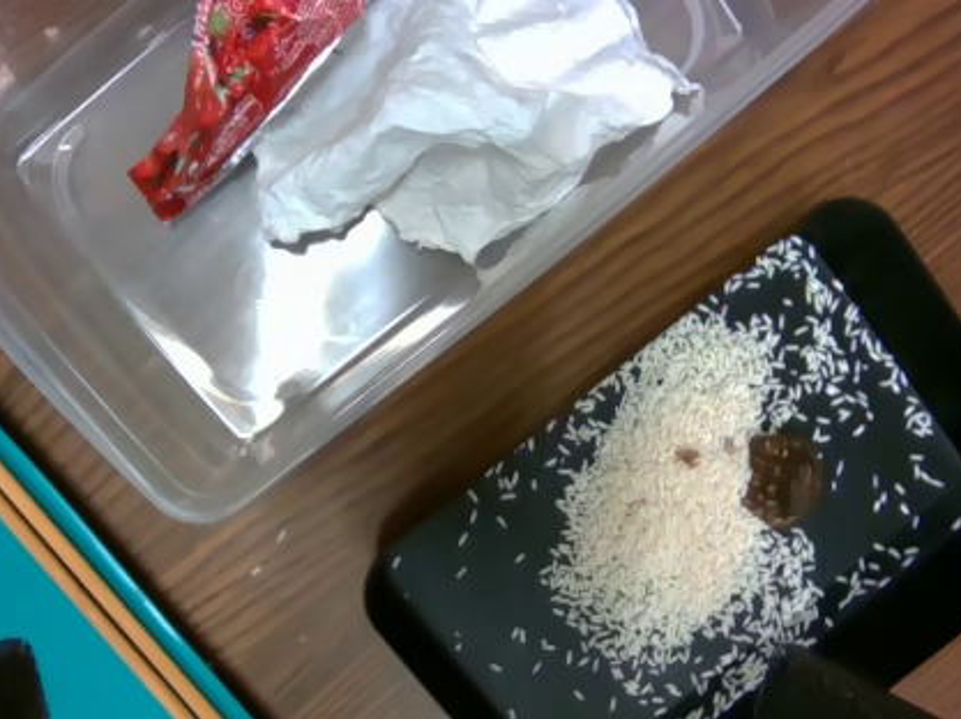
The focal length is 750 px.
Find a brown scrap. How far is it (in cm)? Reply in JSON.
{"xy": [782, 471], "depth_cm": 34.4}
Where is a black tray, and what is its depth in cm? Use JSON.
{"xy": [957, 462], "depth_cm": 35.6}
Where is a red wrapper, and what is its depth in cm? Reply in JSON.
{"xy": [231, 93], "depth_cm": 28.8}
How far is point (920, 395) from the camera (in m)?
0.350
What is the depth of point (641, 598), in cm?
35.3
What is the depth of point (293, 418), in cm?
33.7
